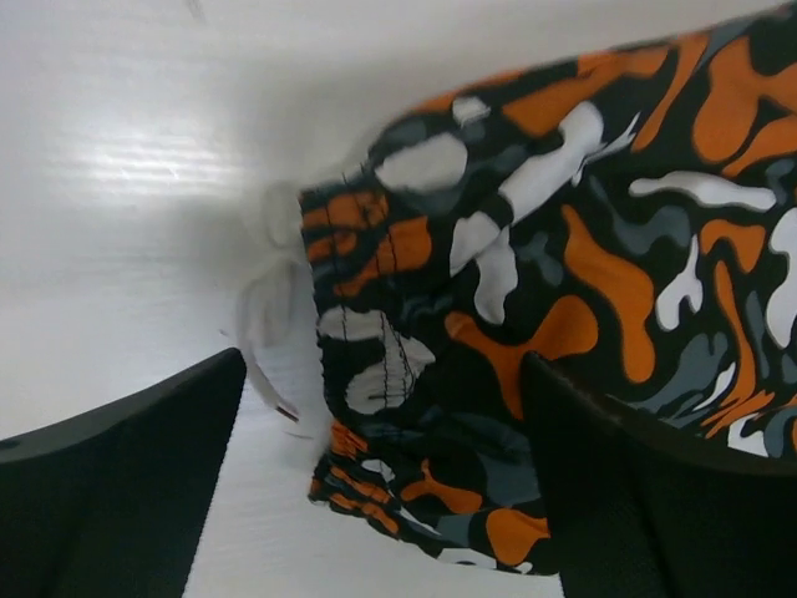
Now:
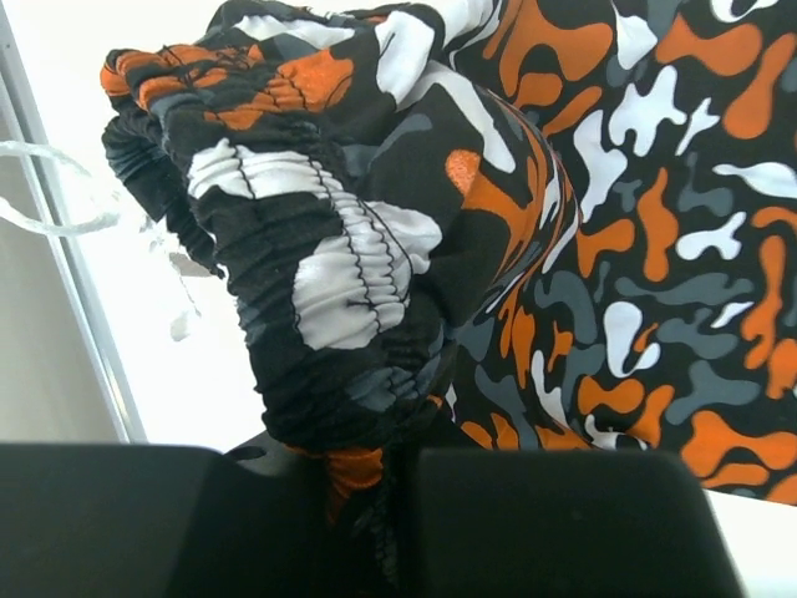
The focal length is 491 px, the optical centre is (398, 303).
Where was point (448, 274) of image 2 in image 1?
moved
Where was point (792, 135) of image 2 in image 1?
out of view
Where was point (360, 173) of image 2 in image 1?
moved
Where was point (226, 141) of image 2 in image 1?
moved
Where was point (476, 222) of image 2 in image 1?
moved
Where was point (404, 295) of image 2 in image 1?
moved
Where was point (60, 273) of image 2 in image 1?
out of view
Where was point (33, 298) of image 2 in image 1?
out of view
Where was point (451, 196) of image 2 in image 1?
moved
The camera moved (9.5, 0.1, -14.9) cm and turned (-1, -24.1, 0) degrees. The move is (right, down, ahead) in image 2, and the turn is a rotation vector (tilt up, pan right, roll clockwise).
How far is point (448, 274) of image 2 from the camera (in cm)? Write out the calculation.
In image 1: it moved, so can't triangulate
Depth by eye ≈ 9.9 cm
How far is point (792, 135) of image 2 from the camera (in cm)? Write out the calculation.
In image 1: out of view, so can't triangulate
Depth by eye ≈ 26.4 cm
